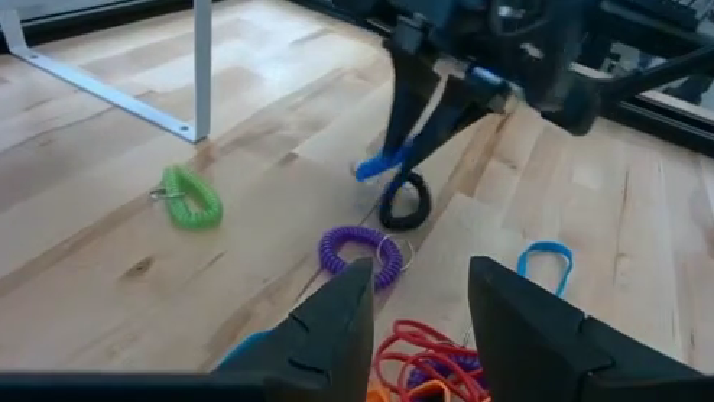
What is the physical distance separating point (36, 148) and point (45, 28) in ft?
0.631

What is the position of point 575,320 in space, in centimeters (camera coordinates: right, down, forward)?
(3.4, 1.9, 7.2)

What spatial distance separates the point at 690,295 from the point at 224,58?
0.474m

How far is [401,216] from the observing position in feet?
1.126

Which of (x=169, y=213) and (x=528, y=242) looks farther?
(x=528, y=242)

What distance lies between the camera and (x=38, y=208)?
0.291 meters

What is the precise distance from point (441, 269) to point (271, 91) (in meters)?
0.256

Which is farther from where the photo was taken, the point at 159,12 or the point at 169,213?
the point at 159,12

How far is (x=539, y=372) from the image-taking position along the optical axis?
7.1cm

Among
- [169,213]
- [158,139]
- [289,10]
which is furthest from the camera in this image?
[289,10]

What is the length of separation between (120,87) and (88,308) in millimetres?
242

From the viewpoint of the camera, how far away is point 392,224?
329 millimetres

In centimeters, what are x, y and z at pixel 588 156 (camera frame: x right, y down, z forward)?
(24.0, -4.6, 46.9)

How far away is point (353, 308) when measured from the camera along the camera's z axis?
0.256 ft

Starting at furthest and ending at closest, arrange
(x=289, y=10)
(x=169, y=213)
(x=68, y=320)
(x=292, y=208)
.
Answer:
(x=289, y=10), (x=292, y=208), (x=169, y=213), (x=68, y=320)

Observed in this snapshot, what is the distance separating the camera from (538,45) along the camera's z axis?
0.816 ft

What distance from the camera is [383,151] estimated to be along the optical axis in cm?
32.9

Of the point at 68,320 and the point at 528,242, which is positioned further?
the point at 528,242

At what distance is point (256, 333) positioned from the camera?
9.78 inches

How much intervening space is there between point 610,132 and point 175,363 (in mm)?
510

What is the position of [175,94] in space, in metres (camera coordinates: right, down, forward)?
(-0.161, -0.095, 0.423)

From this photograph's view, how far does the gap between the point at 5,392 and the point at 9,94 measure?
1.428 feet

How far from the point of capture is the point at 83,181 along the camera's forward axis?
1.036 feet
